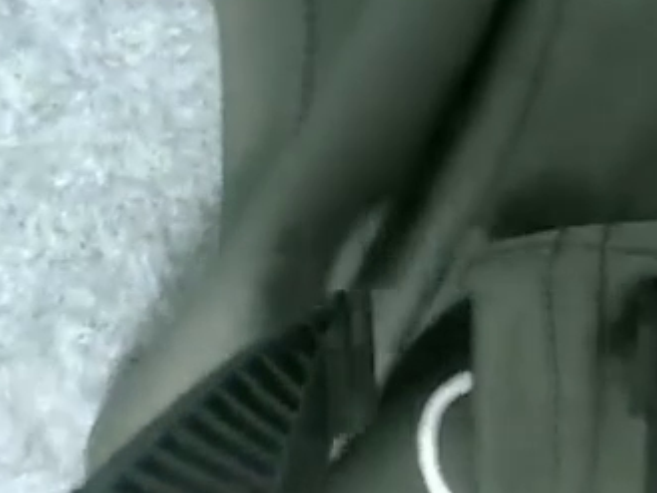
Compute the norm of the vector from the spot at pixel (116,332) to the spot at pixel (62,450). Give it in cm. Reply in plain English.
Best guess: 2.6 centimeters.
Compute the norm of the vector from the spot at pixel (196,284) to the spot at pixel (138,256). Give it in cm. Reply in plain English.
Best guess: 1.0 centimeters.
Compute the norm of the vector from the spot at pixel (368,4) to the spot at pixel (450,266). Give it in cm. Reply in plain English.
Best guess: 3.8 centimeters.
